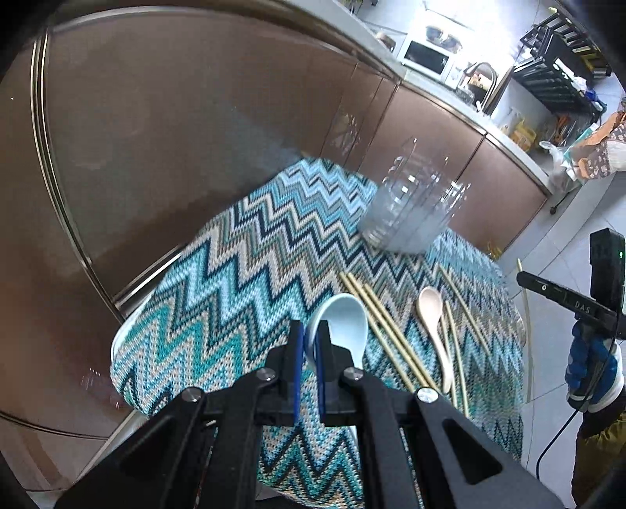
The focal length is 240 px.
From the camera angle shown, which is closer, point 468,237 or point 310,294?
point 310,294

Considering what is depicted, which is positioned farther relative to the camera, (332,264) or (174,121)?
(332,264)

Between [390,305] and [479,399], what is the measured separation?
204 millimetres

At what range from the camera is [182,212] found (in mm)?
270

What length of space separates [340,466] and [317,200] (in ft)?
1.279

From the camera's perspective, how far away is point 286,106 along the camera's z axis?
31.5 cm

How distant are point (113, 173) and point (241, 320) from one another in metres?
0.189

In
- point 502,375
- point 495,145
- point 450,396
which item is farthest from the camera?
point 495,145

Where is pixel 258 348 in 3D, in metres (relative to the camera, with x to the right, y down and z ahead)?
(-0.048, 0.081, 0.217)

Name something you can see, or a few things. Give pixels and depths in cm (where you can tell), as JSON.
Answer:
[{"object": "pale blue soup spoon", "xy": [344, 325], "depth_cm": 13.2}, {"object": "zigzag cloth", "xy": [243, 282], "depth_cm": 25.9}, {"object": "microwave", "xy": [427, 56]}, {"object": "pink spoon", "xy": [432, 313], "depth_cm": 30.3}]

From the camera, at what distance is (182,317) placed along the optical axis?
208 millimetres

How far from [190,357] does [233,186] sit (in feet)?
0.831

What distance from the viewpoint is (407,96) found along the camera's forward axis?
813mm

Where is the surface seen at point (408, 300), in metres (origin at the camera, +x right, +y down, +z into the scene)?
(0.142, 0.052, 0.322)

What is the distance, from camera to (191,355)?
0.189 meters

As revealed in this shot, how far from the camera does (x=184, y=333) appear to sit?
199 millimetres

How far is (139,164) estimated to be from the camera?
6.67 inches

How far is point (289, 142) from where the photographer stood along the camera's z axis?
0.403 meters
